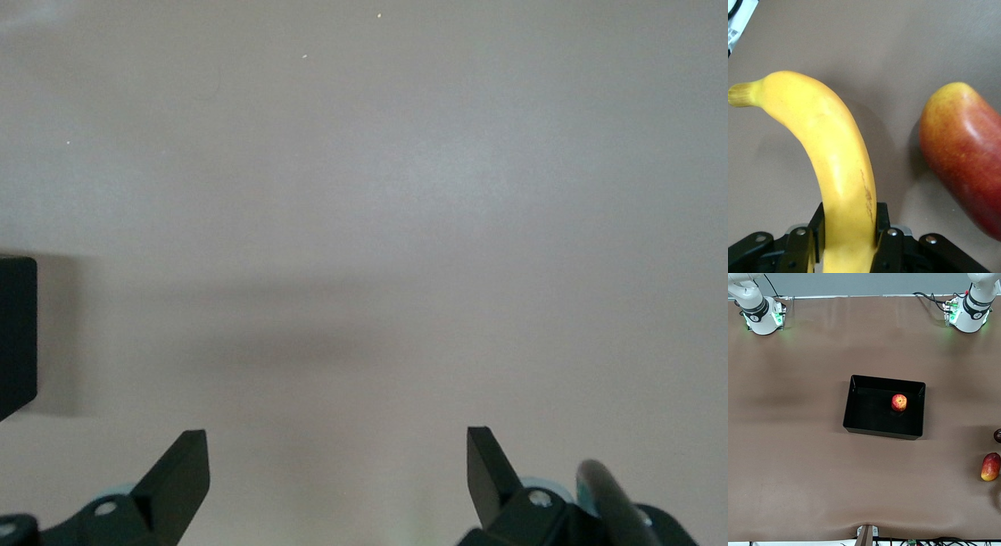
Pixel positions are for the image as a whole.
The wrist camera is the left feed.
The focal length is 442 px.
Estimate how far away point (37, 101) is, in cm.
61.8
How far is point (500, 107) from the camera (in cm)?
59.5
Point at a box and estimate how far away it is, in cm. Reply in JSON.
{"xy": [14, 330], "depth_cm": 60.2}
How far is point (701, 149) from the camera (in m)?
0.591
